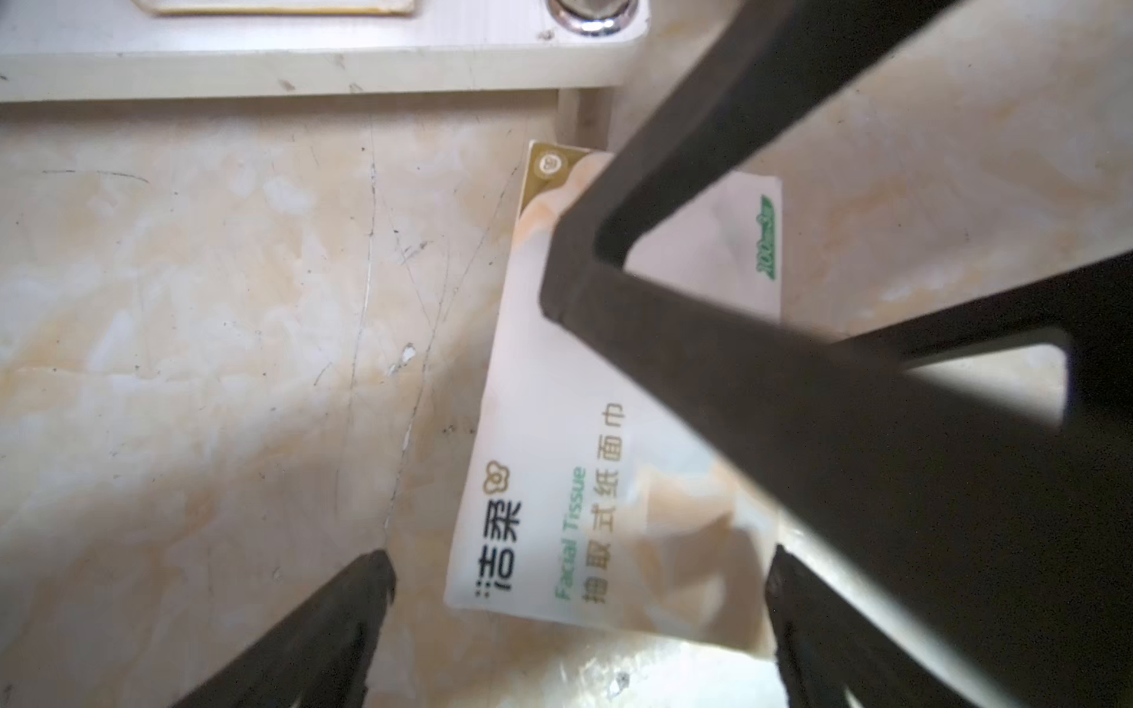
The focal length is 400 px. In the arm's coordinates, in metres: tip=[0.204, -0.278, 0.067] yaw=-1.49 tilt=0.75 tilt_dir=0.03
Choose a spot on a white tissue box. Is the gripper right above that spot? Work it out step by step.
White tissue box: at (552, 491)
Spot straight below the gripper: (571, 570)
Offset right in the picture ~ -0.006 m
Offset up in the picture ~ 0.018 m
Picture right, in the arm's axes = (cos(yaw), sin(yaw)) = (cos(-1.49), sin(-1.49)) = (0.081, -0.997)
Picture up, in the arm's axes = (-sin(yaw), cos(yaw)) = (0.997, 0.081)
Move = offset right * picture right + offset up * picture up = -0.006 * (0.081, -0.997) + 0.018 * (0.997, 0.081) = (0.017, 0.007) m
Target = tip + move = (0.204, -0.278) + (0.017, 0.007) = (0.221, -0.271) m
Length of the move = sqrt(0.017**2 + 0.007**2) = 0.018 m
Lined up (within 0.02 m)? 0.018 < 0.02, so yes
